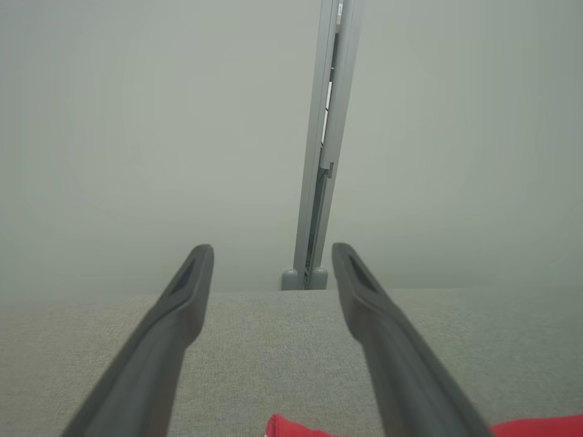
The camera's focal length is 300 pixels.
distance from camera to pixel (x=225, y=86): 55 cm
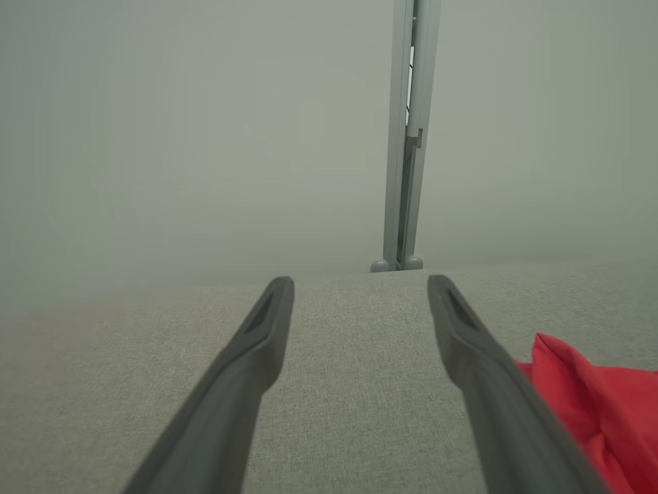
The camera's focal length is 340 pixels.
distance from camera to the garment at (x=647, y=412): 18 cm
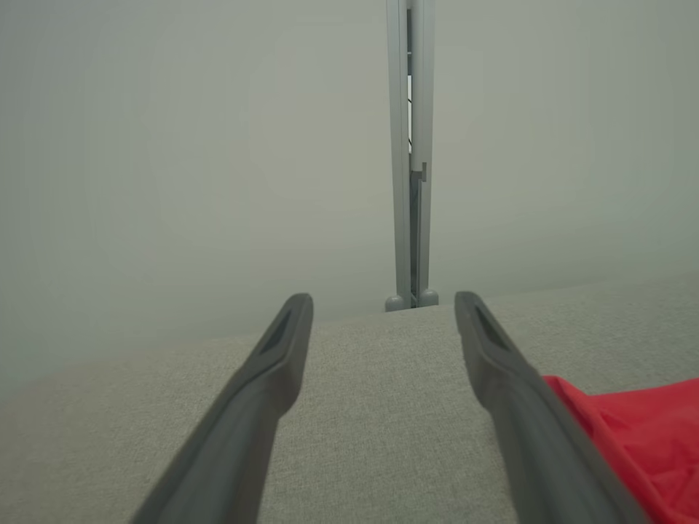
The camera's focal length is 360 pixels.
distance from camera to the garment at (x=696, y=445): 17 cm
